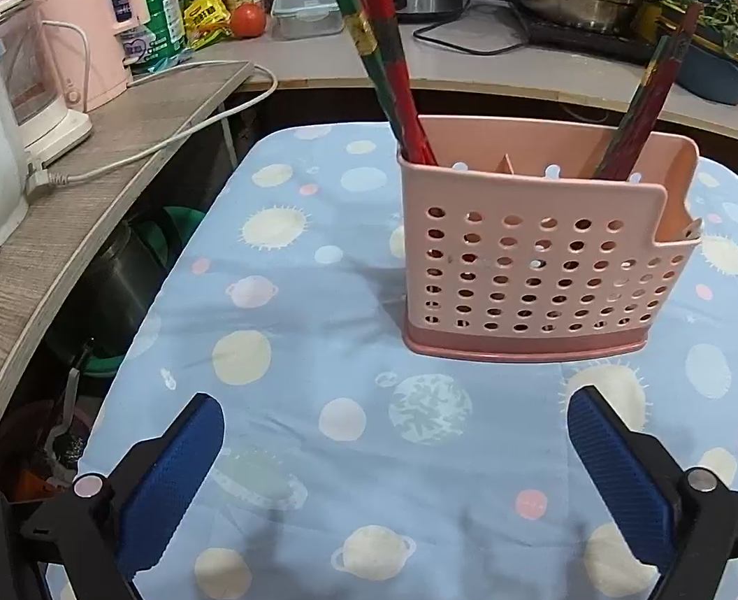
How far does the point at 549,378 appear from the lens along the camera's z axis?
10.69 inches

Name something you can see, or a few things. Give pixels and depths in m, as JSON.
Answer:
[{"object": "pink utensil caddy", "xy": [538, 261], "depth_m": 0.222}]

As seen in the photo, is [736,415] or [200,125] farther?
[200,125]

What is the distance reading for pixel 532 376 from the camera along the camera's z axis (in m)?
0.275

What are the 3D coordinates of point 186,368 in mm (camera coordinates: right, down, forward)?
(-137, 52, 299)

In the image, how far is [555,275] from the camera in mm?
224

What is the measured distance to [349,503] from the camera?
232 mm

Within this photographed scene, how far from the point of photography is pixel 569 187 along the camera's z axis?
0.177m

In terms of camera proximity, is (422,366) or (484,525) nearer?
(484,525)

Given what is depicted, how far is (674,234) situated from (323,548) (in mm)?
288

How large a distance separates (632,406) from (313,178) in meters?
0.372

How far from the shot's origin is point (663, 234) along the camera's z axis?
9.23 inches

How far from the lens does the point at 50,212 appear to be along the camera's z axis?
0.334 meters

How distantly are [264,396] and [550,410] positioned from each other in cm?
19.0

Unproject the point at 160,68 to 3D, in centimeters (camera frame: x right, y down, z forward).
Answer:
(-38.3, -40.4, 62.5)

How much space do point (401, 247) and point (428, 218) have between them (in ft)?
0.506

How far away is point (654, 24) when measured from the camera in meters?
0.579

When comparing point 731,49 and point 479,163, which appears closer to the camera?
point 479,163
